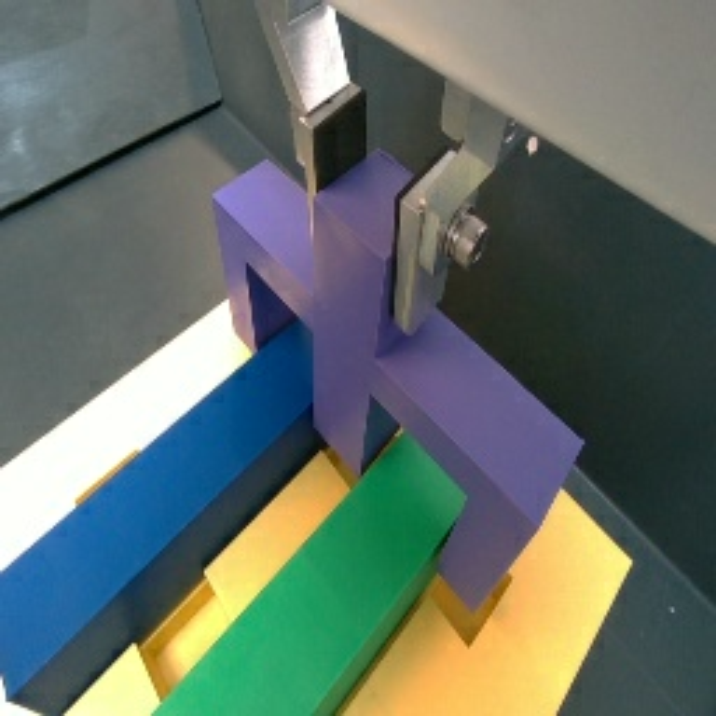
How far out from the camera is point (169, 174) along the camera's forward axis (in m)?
0.408

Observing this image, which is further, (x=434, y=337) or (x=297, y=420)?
(x=297, y=420)

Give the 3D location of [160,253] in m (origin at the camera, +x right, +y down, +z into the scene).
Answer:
(-0.157, -0.065, 0.360)

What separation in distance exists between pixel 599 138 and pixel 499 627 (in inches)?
6.64

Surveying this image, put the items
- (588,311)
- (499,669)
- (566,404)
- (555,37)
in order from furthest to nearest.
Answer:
1. (566,404)
2. (588,311)
3. (499,669)
4. (555,37)

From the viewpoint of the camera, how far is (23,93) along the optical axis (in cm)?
37.8

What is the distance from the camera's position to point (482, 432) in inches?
5.37

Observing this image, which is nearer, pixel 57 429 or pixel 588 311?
pixel 57 429

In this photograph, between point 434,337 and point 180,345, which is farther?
point 180,345

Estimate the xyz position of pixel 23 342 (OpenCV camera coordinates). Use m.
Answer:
(-0.236, -0.008, 0.312)

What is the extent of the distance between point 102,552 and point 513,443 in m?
0.155

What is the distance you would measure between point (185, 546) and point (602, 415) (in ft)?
0.793

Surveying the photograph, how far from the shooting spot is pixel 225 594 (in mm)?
189

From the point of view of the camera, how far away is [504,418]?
5.49 inches

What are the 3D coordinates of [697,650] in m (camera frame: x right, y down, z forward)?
(0.190, 0.120, 0.237)

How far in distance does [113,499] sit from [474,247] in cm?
15.9

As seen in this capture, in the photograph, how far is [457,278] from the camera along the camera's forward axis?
318 millimetres

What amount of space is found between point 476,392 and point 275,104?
33.2cm

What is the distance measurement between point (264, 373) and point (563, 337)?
18.6cm

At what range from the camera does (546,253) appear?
26.7 cm

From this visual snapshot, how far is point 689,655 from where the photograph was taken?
0.773 feet

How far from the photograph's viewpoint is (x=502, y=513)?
133 millimetres

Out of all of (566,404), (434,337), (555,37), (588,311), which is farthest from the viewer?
(566,404)
